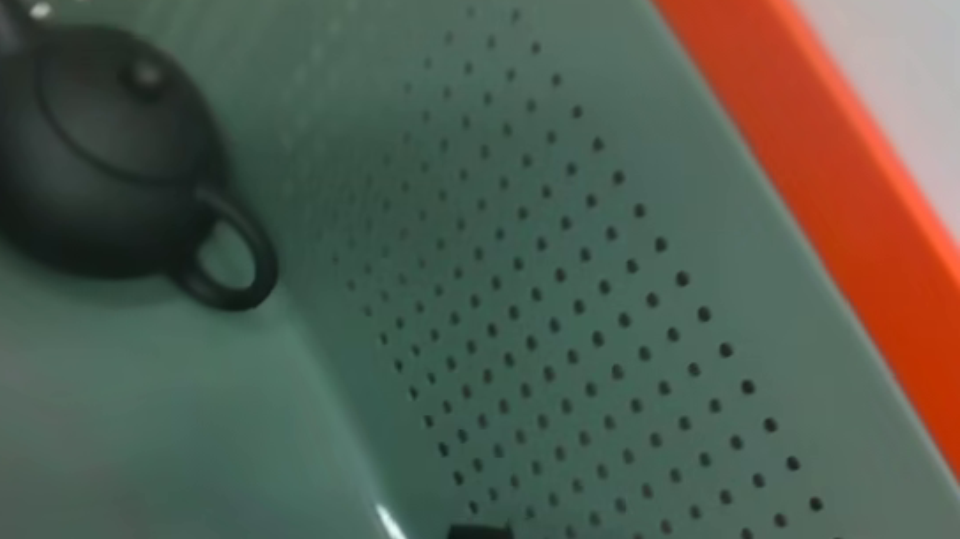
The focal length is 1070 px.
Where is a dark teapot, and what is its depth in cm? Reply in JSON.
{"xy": [85, 145], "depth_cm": 29.2}
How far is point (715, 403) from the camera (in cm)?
26.4
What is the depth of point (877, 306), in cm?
23.3
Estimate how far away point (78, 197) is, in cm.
29.4
